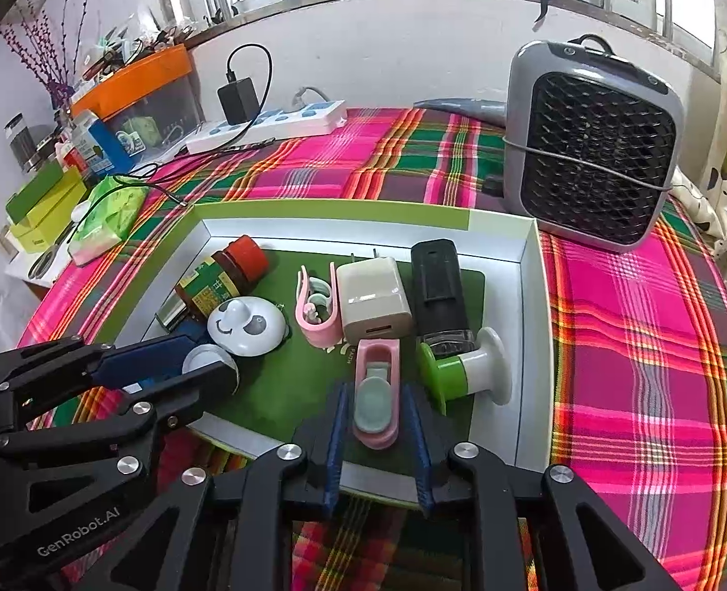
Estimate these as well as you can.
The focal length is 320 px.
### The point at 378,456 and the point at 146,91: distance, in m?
About 0.669 m.

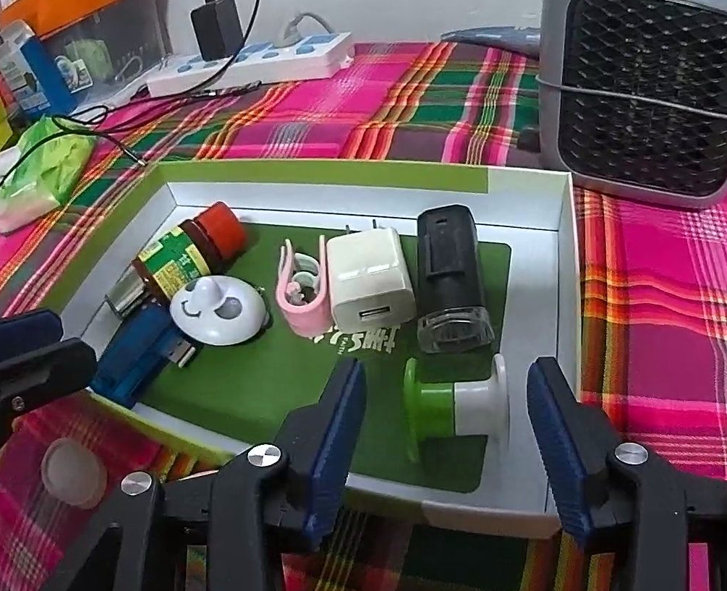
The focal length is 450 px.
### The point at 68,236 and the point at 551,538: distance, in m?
About 0.360 m.

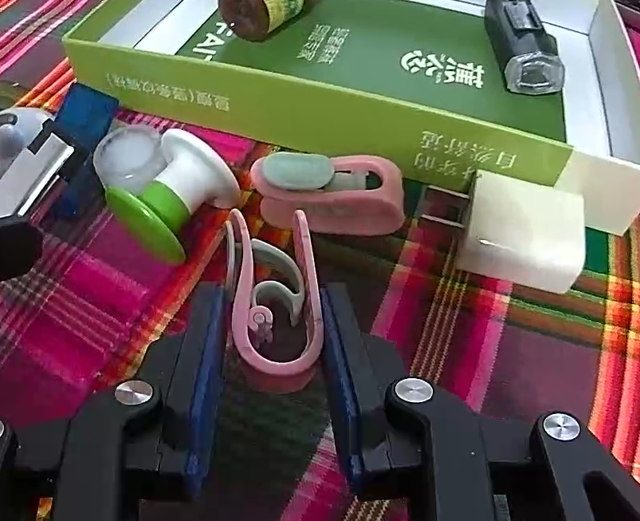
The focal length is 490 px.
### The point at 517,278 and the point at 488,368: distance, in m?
About 0.030 m.

